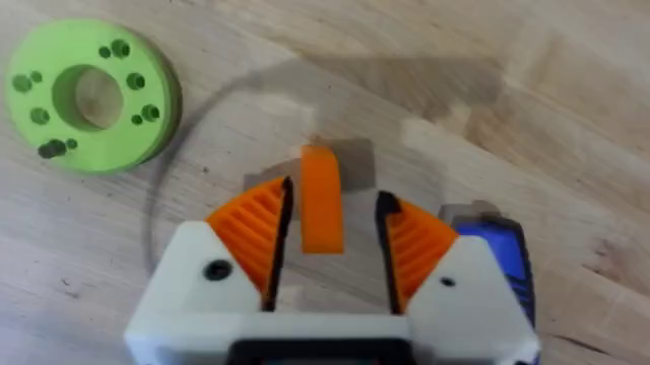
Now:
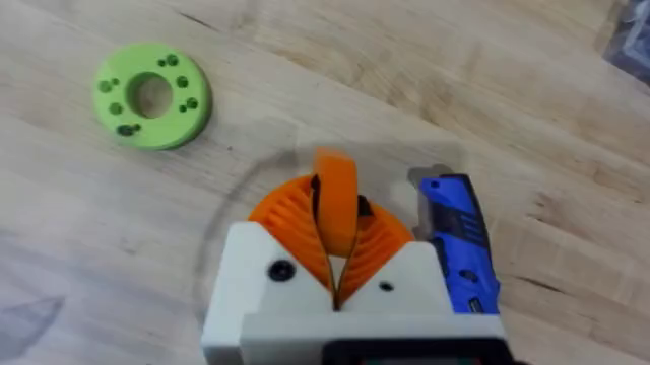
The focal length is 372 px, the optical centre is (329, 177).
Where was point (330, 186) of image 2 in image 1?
moved
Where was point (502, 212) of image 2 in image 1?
[551, 261]
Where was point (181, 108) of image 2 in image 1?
[134, 119]
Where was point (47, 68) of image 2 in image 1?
out of view
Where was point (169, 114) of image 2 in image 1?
[117, 126]
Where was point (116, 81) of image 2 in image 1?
[38, 77]
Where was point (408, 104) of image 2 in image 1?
[451, 120]
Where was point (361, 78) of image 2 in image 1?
[389, 81]
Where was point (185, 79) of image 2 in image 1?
[140, 77]
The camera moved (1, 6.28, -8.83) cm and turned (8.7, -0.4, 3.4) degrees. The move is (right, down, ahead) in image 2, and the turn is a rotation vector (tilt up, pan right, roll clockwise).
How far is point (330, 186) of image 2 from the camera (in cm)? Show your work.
Match in image 1: it moved, so can't triangulate
Estimated depth ≈ 18.7 cm
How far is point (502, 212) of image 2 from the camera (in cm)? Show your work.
Match in image 1: (551, 261)
Lens distortion: small
With the camera's turn undone = (551, 261) rotated by (-8.7, 0.4, -3.4) degrees = (571, 309)
Shift in y = 309 - 212 = 97 px
Pixels from centre = 309 - 177 = 132 px
Depth = (focal length · move down - pixels from centre · move ahead) / shift = (372 · 6.28 - 132 · (-8.83)) / 97 = (2336.16 - (-1165.56)) / 97 = 3501.72 / 97 = 36.1 cm
